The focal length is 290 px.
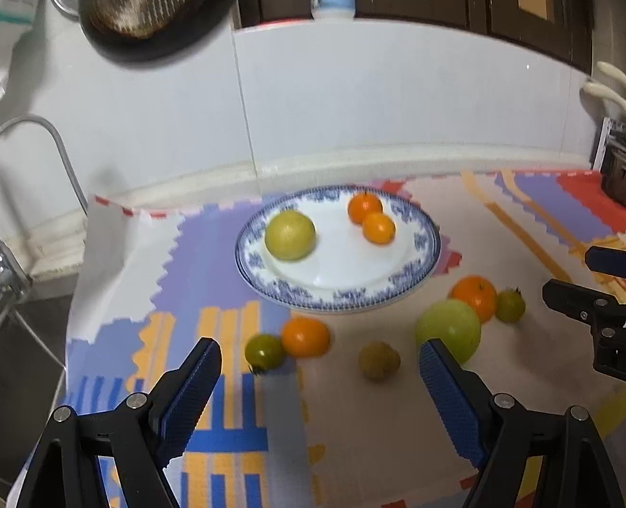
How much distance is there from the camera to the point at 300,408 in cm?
17.8

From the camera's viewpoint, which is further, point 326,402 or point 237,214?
point 237,214

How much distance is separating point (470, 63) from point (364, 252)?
33.1 centimetres

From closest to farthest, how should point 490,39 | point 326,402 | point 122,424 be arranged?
point 122,424, point 326,402, point 490,39

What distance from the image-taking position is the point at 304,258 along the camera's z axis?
30.0 cm

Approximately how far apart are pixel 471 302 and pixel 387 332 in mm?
71

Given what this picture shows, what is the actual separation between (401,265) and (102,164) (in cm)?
43.6

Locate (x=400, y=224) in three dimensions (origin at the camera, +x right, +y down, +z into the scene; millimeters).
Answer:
(102, -35, 328)

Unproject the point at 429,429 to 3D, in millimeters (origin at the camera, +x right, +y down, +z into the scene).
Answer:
(75, 114, 154)

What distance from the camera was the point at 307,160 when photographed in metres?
0.40

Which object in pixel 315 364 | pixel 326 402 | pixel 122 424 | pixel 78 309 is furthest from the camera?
pixel 78 309

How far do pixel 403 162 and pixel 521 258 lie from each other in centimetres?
21.4

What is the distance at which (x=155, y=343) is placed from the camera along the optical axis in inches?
9.06

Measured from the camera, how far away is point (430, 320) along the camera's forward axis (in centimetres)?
18.2

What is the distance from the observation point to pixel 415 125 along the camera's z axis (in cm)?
37.8

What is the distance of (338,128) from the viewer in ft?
1.22

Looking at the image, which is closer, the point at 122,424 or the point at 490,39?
the point at 122,424

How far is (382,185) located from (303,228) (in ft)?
0.58

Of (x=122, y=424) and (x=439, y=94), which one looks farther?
(x=439, y=94)

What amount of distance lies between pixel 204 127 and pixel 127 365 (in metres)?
0.30

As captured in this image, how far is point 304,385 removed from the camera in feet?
0.63

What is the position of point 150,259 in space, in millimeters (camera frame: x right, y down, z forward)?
(-209, 5, 336)

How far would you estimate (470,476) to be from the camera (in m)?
0.12
